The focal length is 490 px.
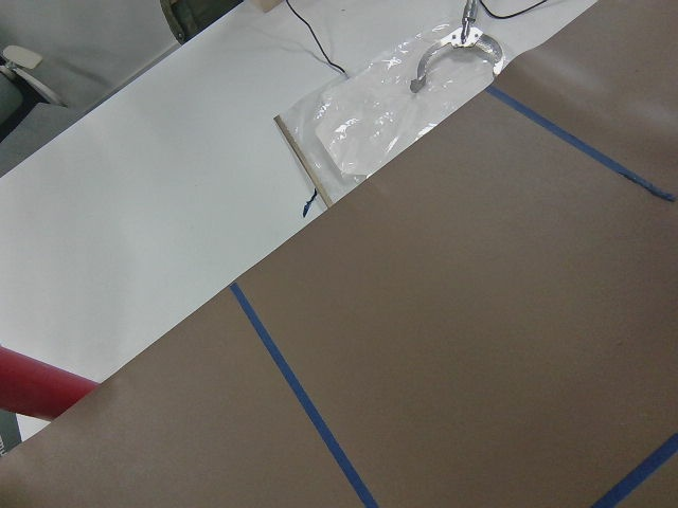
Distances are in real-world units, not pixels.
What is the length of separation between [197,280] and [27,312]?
0.32 meters

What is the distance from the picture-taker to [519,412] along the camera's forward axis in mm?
435

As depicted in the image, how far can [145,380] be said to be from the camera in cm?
56.8

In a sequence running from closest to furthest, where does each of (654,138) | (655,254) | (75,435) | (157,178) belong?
(655,254) → (654,138) → (75,435) → (157,178)

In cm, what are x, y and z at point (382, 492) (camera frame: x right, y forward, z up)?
(3.9, 43.8, -21.0)

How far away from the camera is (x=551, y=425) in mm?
423

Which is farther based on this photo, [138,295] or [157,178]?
[157,178]

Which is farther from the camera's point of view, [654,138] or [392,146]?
[392,146]

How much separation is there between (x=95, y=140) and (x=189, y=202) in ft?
1.07

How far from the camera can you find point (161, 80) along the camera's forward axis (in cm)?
103.0

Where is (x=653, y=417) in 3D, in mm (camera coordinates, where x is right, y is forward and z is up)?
(258, 403, -132)

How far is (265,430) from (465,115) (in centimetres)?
43.4

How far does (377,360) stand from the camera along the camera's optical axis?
1.629 ft

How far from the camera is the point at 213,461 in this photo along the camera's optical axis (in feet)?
1.63

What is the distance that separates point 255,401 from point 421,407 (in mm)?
172

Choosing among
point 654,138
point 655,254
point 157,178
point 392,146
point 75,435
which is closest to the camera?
point 655,254

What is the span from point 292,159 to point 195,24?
0.86 meters

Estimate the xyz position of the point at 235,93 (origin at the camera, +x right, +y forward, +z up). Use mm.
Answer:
(-197, 936, 310)

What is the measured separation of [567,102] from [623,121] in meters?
0.07

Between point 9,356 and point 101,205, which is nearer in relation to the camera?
point 9,356

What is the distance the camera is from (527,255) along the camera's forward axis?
0.50 meters

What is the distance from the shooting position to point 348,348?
51.2cm

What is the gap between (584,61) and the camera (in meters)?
0.60
